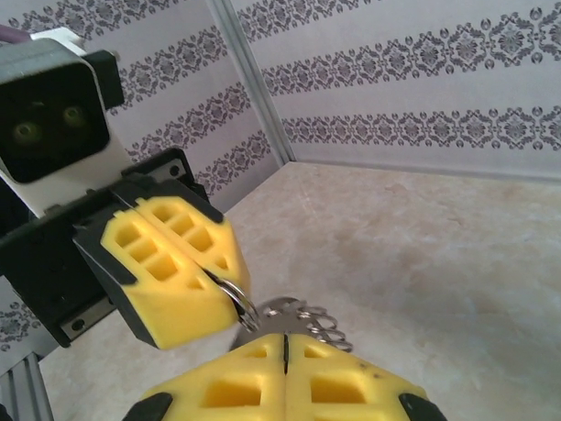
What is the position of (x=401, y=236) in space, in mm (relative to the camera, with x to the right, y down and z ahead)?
(191, 40, 562)

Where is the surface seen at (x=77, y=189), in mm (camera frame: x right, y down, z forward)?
(-98, -10, 175)

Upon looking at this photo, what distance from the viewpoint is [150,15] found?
74.6cm

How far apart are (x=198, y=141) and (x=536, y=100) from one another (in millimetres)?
661

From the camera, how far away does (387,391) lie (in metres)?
0.06

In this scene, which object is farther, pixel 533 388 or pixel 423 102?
pixel 423 102

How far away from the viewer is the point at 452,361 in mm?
372

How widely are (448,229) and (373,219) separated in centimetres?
12.9

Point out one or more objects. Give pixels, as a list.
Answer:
- key (278, 316)

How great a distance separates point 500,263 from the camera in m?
0.45

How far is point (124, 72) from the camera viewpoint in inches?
28.83

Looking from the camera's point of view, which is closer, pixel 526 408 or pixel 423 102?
pixel 526 408

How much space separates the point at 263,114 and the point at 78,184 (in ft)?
2.67

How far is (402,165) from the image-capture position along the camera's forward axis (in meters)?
0.76

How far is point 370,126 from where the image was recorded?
2.480ft

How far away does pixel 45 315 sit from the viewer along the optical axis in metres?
0.16

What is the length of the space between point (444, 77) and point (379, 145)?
20.6 cm

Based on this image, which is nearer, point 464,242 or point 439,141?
point 464,242
